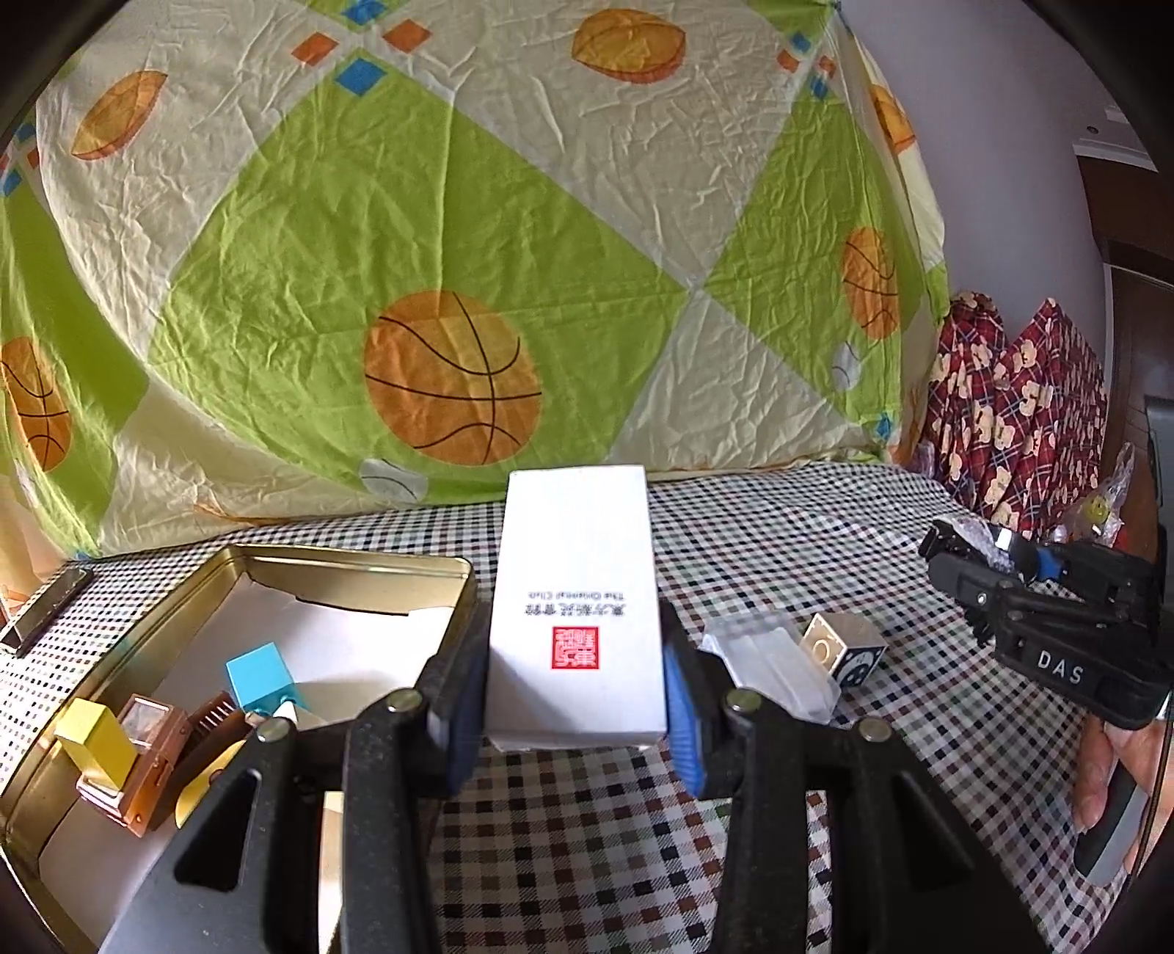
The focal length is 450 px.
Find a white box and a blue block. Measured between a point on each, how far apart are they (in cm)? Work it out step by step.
White box: at (577, 677), depth ≈ 9.4 cm
Blue block: at (263, 684), depth ≈ 16.1 cm
Gap in the image plane ≈ 15.4 cm
Depth gap = 16.1 - 9.4 = 6.7 cm
Straight-line distance = sqrt(gap in the image plane^2 + depth gap^2) = sqrt(15.4^2 + 6.7^2) = 16.8 cm
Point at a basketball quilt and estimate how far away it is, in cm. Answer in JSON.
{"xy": [320, 256], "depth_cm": 28.6}
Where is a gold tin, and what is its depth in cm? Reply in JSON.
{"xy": [409, 577], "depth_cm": 25.4}
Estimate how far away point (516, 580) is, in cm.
10.9
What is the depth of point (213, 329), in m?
0.274
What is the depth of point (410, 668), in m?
0.225
